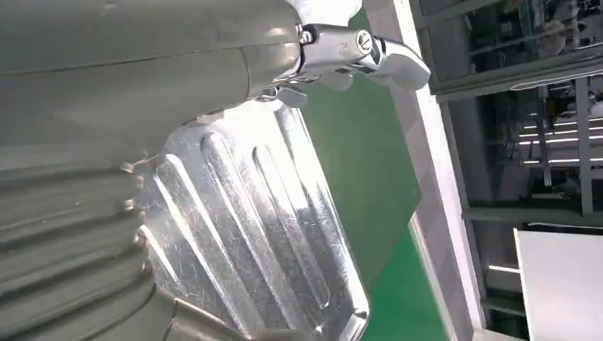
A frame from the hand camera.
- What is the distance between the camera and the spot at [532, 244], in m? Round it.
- 2.0 m.
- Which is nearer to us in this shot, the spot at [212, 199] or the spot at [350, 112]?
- The spot at [212, 199].
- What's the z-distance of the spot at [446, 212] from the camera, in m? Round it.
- 2.4 m.
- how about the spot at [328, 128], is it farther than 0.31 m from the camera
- Yes.
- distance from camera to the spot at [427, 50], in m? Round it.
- 2.2 m.
